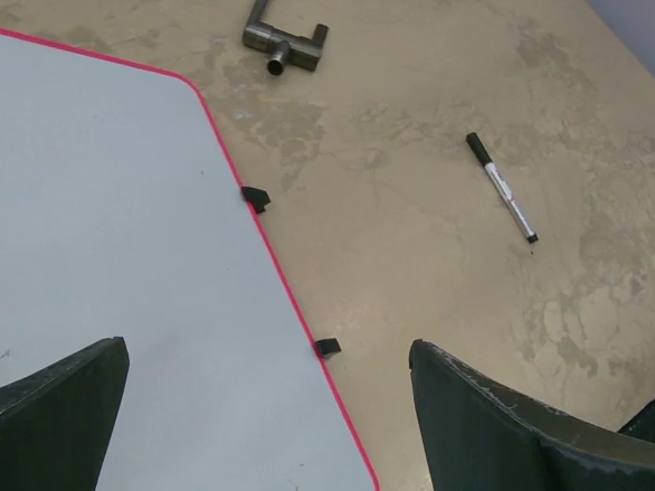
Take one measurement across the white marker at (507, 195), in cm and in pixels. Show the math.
Actual size ≈ 14.0 cm
Edge pixels: (469, 134), (535, 241)
Size in pixels = √((535 − 469)² + (241 − 134)²) = 126 px
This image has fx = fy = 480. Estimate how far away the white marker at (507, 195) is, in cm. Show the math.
Depth = focal length × actual size ÷ size in pixels = 480 × 14.0 ÷ 126 = 53.3 cm
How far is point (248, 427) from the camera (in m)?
0.32
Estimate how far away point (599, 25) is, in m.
0.69
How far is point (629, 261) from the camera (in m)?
0.54
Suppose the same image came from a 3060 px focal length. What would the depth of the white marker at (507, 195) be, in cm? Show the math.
Depth = focal length × actual size ÷ size in pixels = 3060 × 14.0 ÷ 126 = 340.0 cm
